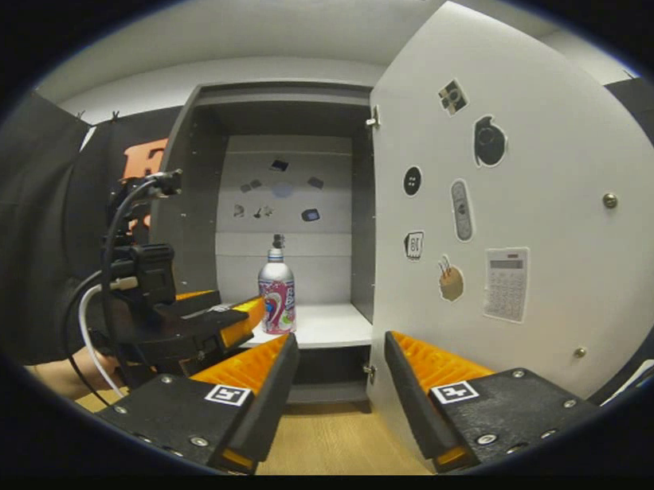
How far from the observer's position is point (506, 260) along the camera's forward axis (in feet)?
0.46

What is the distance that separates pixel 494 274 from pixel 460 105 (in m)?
0.17

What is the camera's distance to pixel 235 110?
18.37 inches

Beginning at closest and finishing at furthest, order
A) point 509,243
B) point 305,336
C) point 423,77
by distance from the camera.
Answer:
1. point 509,243
2. point 423,77
3. point 305,336

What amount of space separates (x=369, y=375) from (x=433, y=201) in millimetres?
405

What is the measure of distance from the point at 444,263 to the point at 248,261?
565 mm

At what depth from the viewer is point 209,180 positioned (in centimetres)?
57.7

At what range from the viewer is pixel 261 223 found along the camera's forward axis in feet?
2.25

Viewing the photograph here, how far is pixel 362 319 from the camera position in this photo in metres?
0.56

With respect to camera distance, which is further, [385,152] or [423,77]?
[385,152]

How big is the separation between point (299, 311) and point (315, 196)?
36.0 centimetres

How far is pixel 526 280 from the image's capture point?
0.389 feet

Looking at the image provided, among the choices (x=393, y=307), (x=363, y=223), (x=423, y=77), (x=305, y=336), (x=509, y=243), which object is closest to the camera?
(x=509, y=243)

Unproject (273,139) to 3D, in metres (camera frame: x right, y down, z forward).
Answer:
(-0.165, -0.361, 0.694)

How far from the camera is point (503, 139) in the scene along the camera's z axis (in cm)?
13.1

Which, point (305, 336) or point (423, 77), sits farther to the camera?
point (305, 336)

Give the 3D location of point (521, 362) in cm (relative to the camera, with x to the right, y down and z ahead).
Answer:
(12.4, 8.8, 11.0)

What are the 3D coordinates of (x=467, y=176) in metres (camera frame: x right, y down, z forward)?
(0.117, -0.064, 0.179)

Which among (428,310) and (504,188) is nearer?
(504,188)

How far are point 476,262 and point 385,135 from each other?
298 millimetres

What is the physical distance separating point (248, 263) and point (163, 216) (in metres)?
0.34

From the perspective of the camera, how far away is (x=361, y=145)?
23.25 inches

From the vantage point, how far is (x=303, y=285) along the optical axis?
0.70 meters
